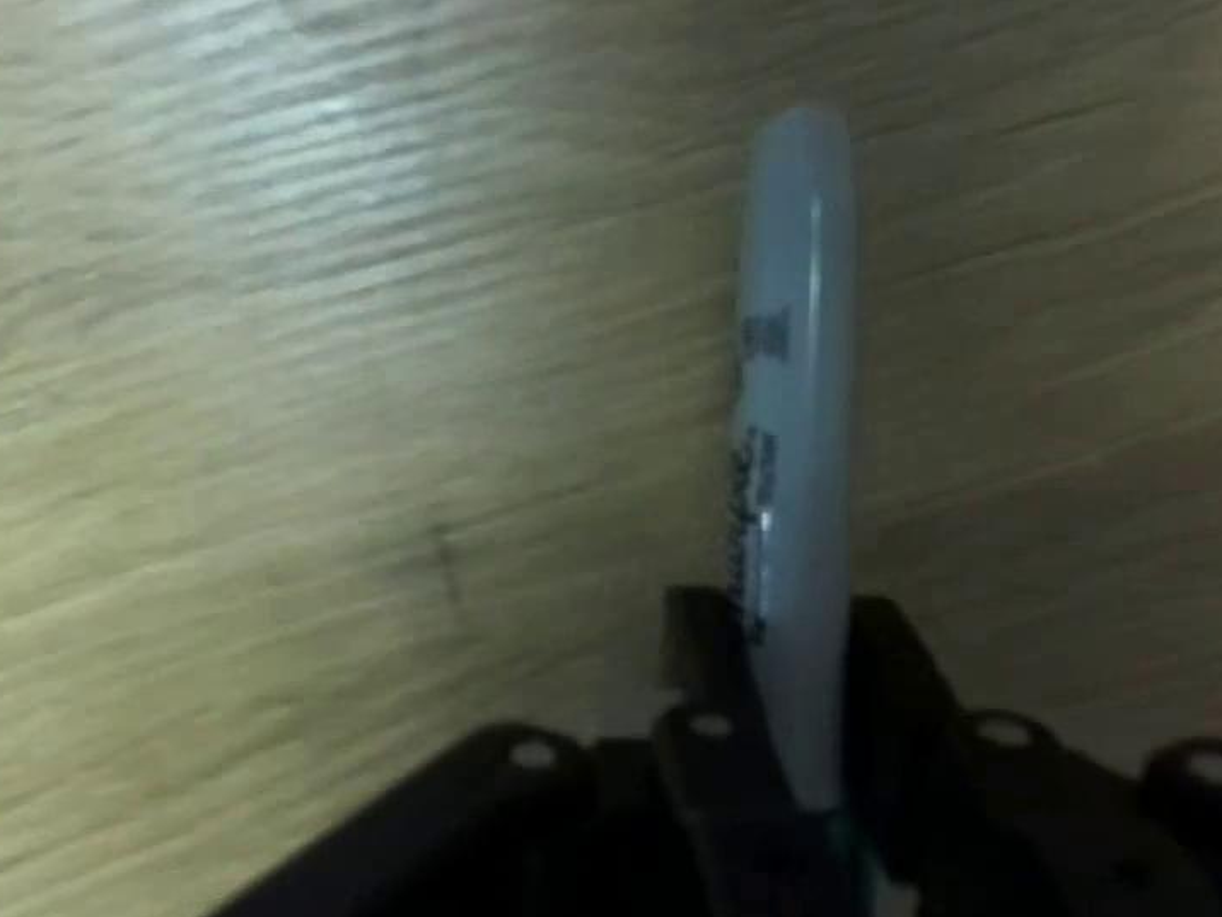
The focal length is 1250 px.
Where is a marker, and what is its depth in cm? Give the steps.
Position in the image: (799, 222)
Endpoints: (734, 459), (848, 460)
Size in pixels = √((848 − 734)² + (460 − 459)²) = 114 px
True size ≈ 1.4 cm
Distance = focal length × true size ÷ size in pixels = 1250 × 1.4 ÷ 114 = 15.4 cm
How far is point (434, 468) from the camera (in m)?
0.193
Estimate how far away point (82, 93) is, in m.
0.183
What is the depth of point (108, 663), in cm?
19.7
